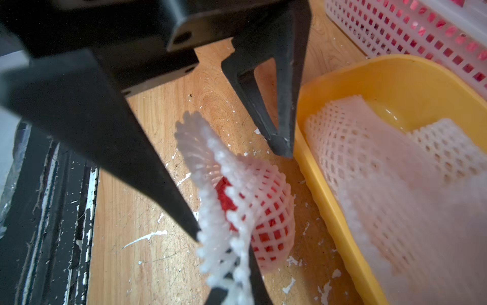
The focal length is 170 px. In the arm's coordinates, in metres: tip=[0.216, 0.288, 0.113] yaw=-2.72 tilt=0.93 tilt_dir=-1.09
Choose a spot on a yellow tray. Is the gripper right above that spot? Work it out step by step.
Yellow tray: at (329, 211)
Where the gripper would land: (246, 243)
Offset right in the image: about 0.068 m
Offset up in the image: about 0.021 m
Image right, in the arm's axes = (cos(yaw), sin(yaw)) = (cos(-2.72), sin(-2.72)) = (-0.912, -0.409)
Image up, in the arm's axes = (-sin(yaw), cos(yaw)) = (0.409, -0.912)
Move = offset right * image right + offset up * image up = 0.068 * (-0.912, -0.409) + 0.021 * (0.409, -0.912) = (-0.053, -0.047) m
Target = tip + move = (0.216, 0.288) + (-0.053, -0.047) = (0.163, 0.241) m
Distance to move = sqrt((-0.053)^2 + (-0.047)^2) = 0.071 m
Lined up (within 0.02 m)? 0.071 >= 0.02, so no
